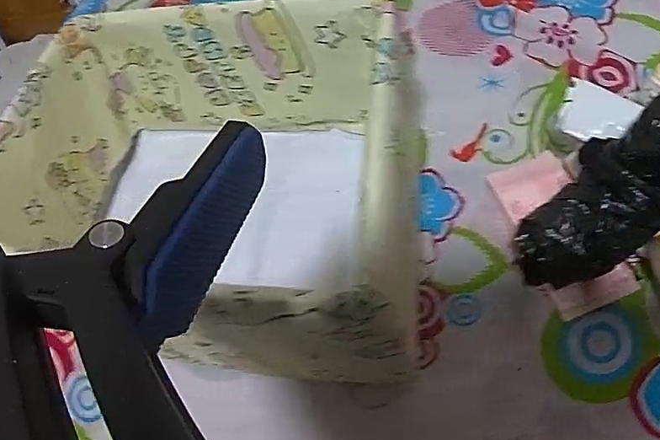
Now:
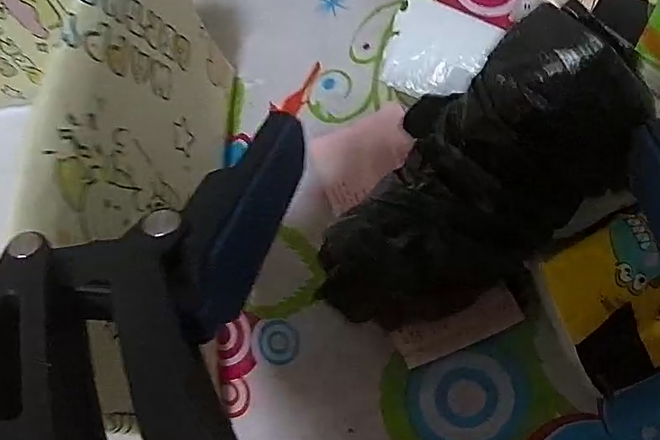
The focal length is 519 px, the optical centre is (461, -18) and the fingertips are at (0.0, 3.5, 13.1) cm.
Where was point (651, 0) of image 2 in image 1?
out of view
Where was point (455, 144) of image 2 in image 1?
[622, 165]
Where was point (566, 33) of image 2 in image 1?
out of view
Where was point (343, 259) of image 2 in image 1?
[537, 241]
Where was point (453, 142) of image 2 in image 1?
[620, 163]
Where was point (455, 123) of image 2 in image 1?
[618, 152]
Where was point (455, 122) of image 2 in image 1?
[618, 152]
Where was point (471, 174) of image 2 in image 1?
[632, 184]
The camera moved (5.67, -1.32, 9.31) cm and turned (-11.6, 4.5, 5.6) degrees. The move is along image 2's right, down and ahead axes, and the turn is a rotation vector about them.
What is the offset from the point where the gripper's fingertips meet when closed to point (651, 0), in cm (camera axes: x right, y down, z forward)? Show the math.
Same point in image 1: out of view, so can't triangulate
Estimated depth: about 16.6 cm
Right of the camera: about 6.3 cm
Down from the camera: about 0.6 cm
Offset = (right, down, depth) - fingertips = (6.3, 0.6, 16.6) - (0.0, 3.5, 13.1) = (6.3, -2.9, 3.5) cm
Between the fingers? no
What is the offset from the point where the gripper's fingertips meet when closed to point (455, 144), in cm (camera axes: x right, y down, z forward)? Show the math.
Same point in image 1: (622, 165)
Lens distortion: too large to triangulate
Estimated depth: about 12.7 cm
Right of the camera = (x - centre x) * depth / focal length = (455 - 461) * 12.7 / 519 = -0.1 cm
Down from the camera = (y - centre y) * depth / focal length = (144 - (-18)) * 12.7 / 519 = 4.0 cm
Offset = (right, down, depth) - fingertips = (-0.1, 4.0, 12.7) - (0.0, 3.5, 13.1) = (-0.1, 0.5, -0.4) cm
Between the fingers? yes
